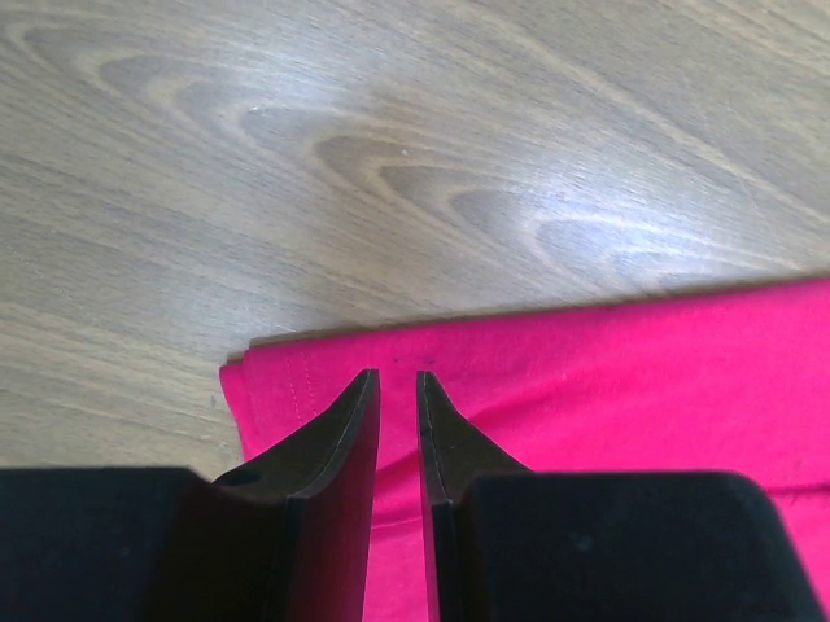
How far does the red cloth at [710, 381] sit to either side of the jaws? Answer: Right by 0.125m
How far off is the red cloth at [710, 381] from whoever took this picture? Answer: 0.204m
